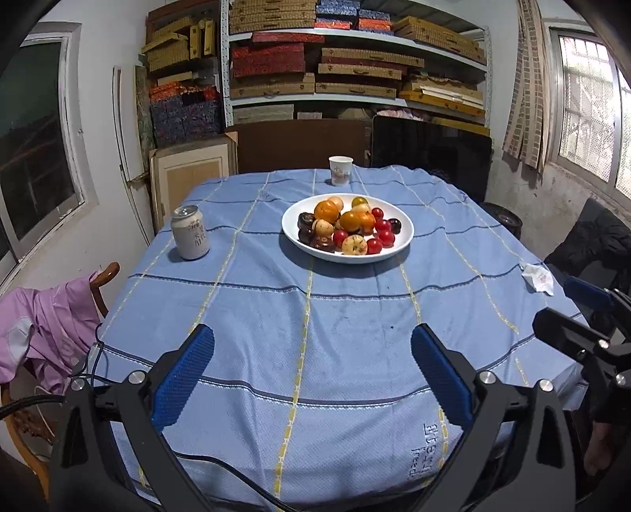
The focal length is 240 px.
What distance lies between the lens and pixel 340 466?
15.8 cm

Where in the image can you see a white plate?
(402, 240)

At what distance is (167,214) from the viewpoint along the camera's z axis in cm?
147.3

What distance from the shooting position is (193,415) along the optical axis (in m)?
0.194

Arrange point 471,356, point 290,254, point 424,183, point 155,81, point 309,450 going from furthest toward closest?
point 155,81, point 424,183, point 290,254, point 471,356, point 309,450

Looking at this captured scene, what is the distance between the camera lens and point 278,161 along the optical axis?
1457 millimetres

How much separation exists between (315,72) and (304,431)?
1.683 m

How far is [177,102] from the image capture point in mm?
1229

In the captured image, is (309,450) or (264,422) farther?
(264,422)

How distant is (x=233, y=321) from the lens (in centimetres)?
30.8

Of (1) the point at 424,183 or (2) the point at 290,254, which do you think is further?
(1) the point at 424,183

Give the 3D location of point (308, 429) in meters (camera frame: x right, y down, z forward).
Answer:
(-0.003, 0.163, 0.193)

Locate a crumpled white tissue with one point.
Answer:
(538,278)

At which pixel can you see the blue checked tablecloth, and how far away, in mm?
[316, 335], 292 mm

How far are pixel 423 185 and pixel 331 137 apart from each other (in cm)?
89.3

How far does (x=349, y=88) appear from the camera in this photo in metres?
1.233

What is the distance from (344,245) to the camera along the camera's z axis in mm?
388

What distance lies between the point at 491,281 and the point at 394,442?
0.338 meters

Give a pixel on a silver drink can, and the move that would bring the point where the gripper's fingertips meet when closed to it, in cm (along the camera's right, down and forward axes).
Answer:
(190, 232), offset (-21.4, -8.2, 26.0)

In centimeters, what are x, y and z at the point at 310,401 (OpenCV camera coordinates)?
(-0.1, 14.5, 21.9)

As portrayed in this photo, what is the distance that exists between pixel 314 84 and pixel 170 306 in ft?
4.841

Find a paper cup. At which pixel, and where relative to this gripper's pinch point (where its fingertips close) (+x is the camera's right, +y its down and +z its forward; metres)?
(340, 170), offset (0.085, -0.299, 0.552)
